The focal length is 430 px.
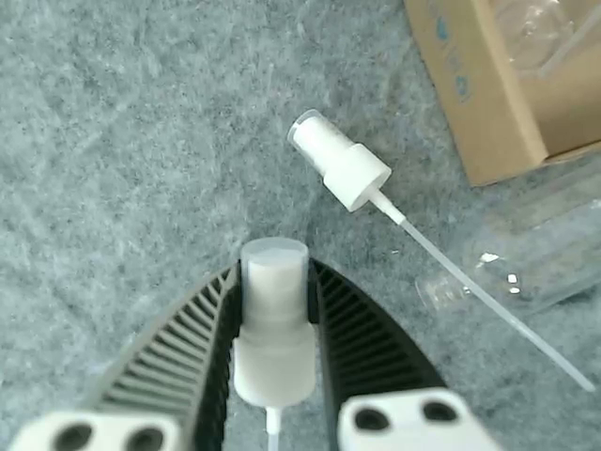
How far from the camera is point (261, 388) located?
0.129m

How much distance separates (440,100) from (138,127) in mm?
124

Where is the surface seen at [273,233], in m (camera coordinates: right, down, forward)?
(-0.008, 0.004, 0.169)

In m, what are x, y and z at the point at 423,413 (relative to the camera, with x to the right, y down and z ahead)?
(0.023, 0.033, 0.075)

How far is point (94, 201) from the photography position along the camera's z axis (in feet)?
0.575

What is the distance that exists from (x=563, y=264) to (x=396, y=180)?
7.1 cm

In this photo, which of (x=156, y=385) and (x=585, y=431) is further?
(x=585, y=431)

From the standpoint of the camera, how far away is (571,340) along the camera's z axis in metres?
0.170

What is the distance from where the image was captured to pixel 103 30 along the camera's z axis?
0.568 feet

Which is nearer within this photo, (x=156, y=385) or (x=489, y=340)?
(x=156, y=385)

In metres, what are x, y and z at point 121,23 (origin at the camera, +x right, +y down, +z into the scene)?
(-0.070, -0.081, 0.173)

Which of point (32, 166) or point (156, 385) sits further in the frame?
point (32, 166)

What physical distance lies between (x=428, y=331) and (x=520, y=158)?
0.243 feet

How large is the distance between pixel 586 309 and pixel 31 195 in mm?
229

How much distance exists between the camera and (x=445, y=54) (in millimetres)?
162

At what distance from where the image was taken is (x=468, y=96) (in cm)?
15.8

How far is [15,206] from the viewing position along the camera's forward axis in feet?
0.576

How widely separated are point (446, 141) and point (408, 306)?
70mm

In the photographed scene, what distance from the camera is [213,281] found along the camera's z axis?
12.2 cm

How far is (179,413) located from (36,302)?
5.14 inches

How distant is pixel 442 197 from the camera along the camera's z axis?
0.176 metres
